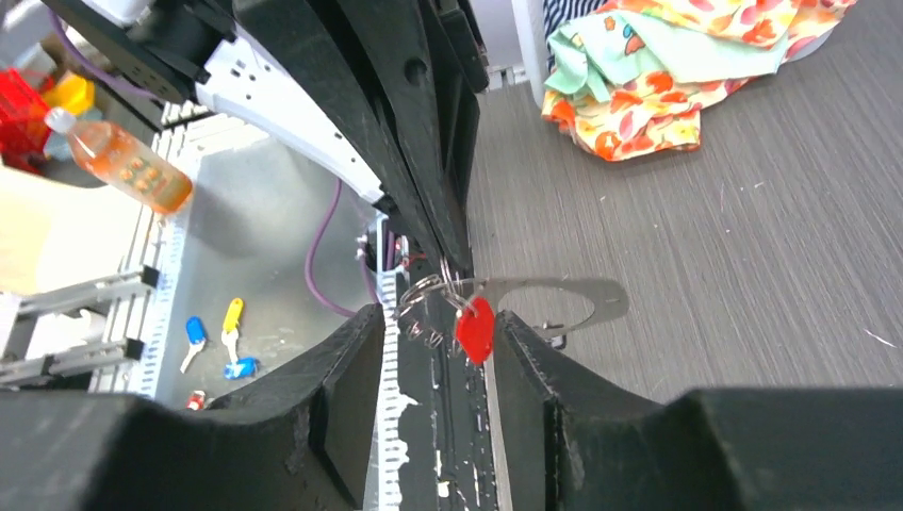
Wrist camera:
* **the orange bottle aperture needed (cm):** 7.8
* **d(the flowered orange cloth at (644,122), the orange bottle at (111,153)) (cm):** 71.1
* **the orange bottle depth from viewpoint (cm):** 64.5
* **depth to the flowered orange cloth (cm):** 52.4
